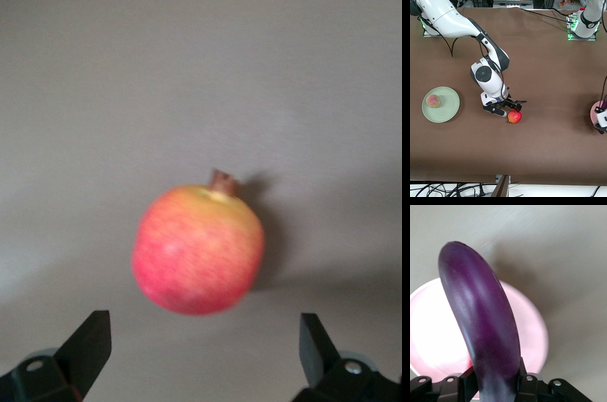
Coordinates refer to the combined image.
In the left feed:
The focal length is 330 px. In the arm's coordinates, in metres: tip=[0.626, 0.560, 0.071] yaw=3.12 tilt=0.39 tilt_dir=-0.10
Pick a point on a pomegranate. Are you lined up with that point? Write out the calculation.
Pomegranate: at (198, 251)
Spot straight below the gripper: (221, 306)
Offset right in the picture ≈ -0.008 m
Offset up in the picture ≈ 0.034 m
Picture right, in the arm's axes = (cos(yaw), sin(yaw)) = (cos(3.12), sin(3.12)) = (-1.000, 0.022)
Picture up, in the arm's axes = (-sin(yaw), cos(yaw)) = (-0.022, -1.000)
Move = offset right · picture right + offset up · picture up = -0.008 · (-1.000, 0.022) + 0.034 · (-0.022, -1.000) = (0.007, -0.034) m
New position = tip + move = (0.626, 0.560) + (0.007, -0.034) = (0.633, 0.526) m
Length of the move = √(0.007² + (-0.034)²) = 0.035 m
Lined up (within 0.02 m)? 0.035 ≥ 0.02, so no
